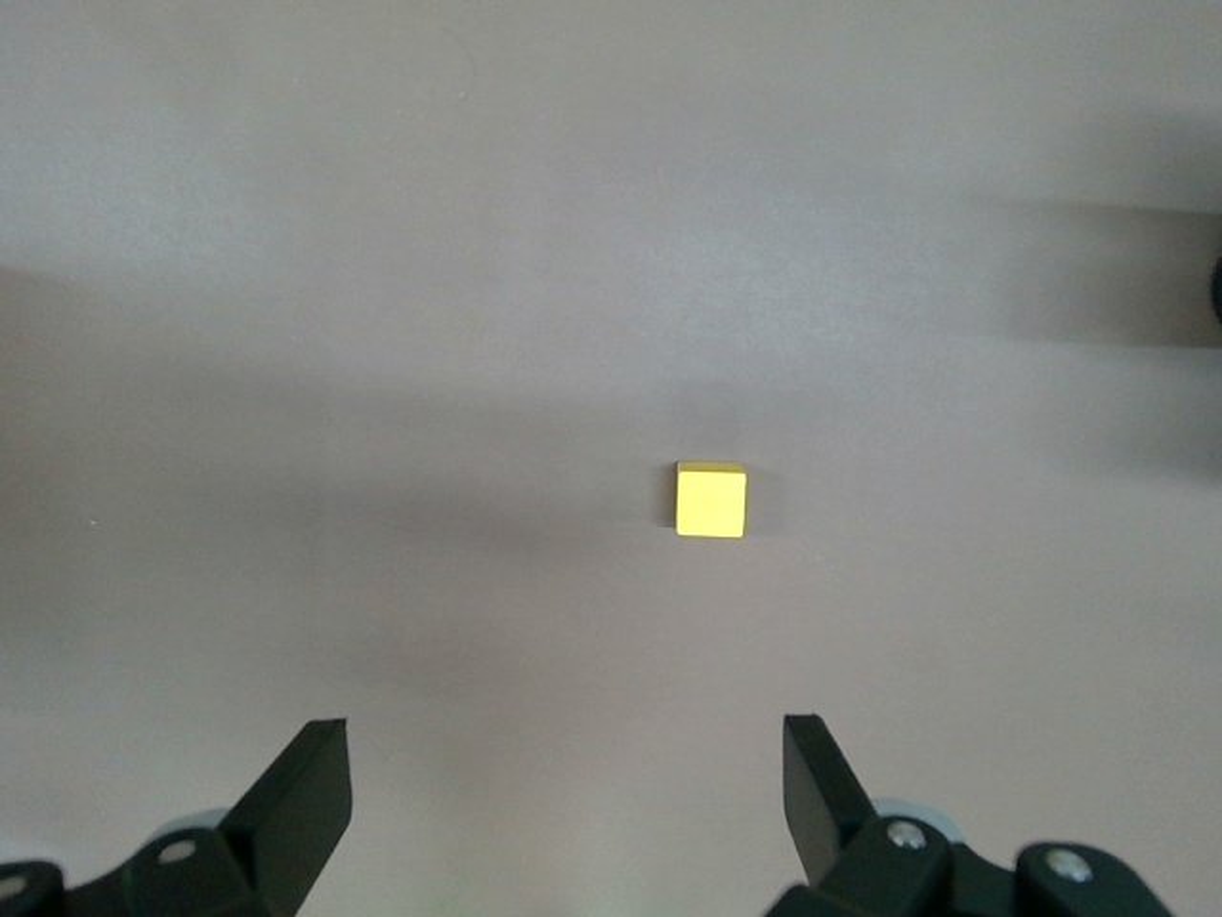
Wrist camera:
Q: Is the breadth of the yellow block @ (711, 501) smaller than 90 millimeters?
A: Yes.
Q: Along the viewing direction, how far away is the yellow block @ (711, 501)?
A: Looks like 55.3 centimeters.
